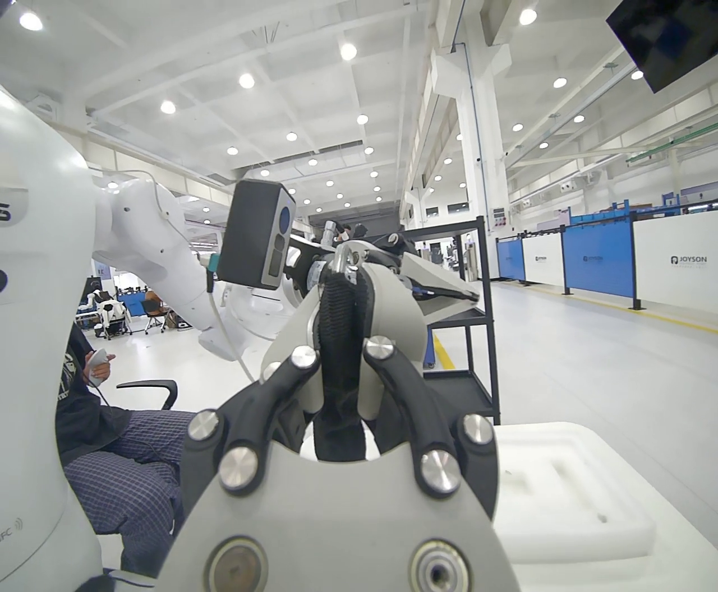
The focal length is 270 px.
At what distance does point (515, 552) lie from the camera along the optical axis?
11.63 inches

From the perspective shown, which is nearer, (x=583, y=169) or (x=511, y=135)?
(x=583, y=169)

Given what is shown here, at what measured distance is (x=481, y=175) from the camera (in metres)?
4.352

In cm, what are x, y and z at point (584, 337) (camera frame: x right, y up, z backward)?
(225.9, -48.7, -238.8)

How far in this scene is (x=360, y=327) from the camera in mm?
103

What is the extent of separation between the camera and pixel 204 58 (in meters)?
3.602

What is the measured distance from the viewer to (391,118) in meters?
5.632

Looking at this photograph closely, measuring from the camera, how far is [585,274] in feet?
11.668

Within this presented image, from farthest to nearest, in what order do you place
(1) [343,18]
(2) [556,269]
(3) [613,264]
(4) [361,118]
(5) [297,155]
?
(5) [297,155] > (4) [361,118] > (2) [556,269] > (1) [343,18] > (3) [613,264]

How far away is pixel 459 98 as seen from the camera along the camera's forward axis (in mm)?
4219

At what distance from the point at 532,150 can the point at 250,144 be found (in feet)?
20.323

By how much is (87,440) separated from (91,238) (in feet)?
2.378

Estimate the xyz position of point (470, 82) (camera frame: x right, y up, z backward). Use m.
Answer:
(2.003, 3.240, -4.070)

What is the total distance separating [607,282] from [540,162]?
3579mm

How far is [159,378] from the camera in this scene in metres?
2.065

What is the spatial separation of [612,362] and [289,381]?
276.5cm

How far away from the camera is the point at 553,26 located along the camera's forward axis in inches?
135.03

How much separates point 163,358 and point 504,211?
16.909 feet

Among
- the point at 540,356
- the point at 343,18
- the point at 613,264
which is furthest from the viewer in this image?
the point at 343,18

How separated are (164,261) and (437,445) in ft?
1.428

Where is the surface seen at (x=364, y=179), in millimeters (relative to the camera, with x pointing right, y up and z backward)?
(472, 2804, -7028)

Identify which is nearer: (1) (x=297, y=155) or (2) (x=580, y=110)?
(2) (x=580, y=110)

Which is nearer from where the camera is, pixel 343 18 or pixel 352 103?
pixel 343 18
